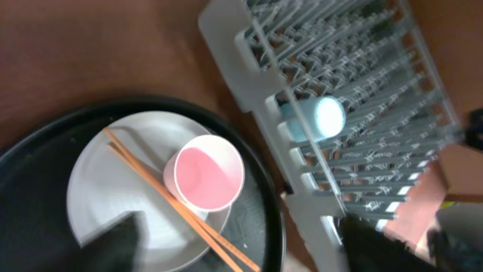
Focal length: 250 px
(1) Would you need to slide right to line up with the light-blue cup at (322, 109)?
Solution: yes
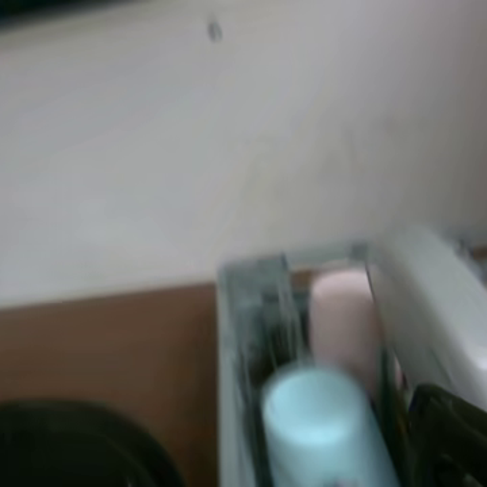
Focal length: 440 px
(2) Would you need to slide right to line up with the light-blue cup?
Solution: yes
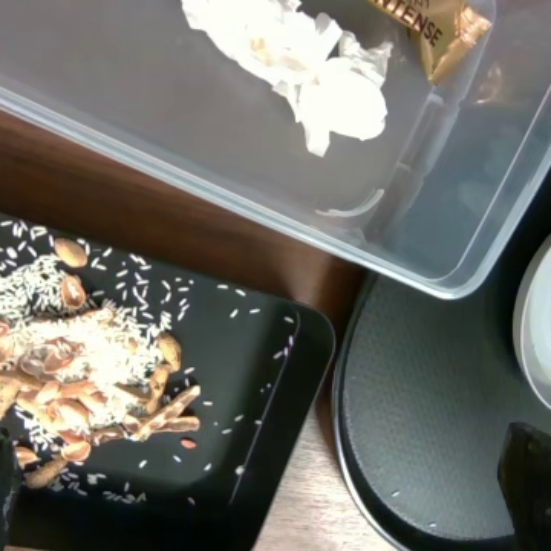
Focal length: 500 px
(3) Would you need to slide right to line up with the brown-and-gold wrapper?
Solution: yes
